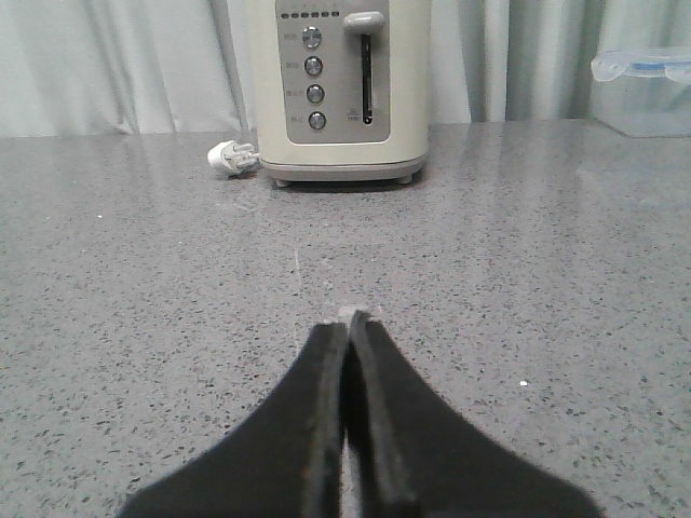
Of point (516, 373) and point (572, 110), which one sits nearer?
point (516, 373)

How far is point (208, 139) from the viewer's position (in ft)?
2.145

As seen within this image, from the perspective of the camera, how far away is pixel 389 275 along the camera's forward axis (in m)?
0.315

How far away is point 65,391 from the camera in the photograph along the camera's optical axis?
23.6cm

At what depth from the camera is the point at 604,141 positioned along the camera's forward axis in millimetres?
556

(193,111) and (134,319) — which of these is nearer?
(134,319)

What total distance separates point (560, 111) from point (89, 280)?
22.68 inches

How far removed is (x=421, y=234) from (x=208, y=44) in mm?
422

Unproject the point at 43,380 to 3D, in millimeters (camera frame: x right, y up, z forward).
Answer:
(-138, -66, 244)

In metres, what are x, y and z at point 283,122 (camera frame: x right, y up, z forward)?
(-0.051, 0.091, 0.428)

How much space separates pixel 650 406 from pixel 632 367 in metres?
0.024

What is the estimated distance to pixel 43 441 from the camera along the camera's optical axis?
20.9 cm

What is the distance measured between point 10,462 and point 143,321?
0.313 ft

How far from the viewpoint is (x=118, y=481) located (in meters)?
0.190

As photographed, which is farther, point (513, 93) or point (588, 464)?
point (513, 93)

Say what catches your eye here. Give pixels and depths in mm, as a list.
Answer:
- cream toaster (342, 85): 407 mm
- white plug (229, 160): 490 mm

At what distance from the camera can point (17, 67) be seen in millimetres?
676

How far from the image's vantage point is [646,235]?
34.9cm
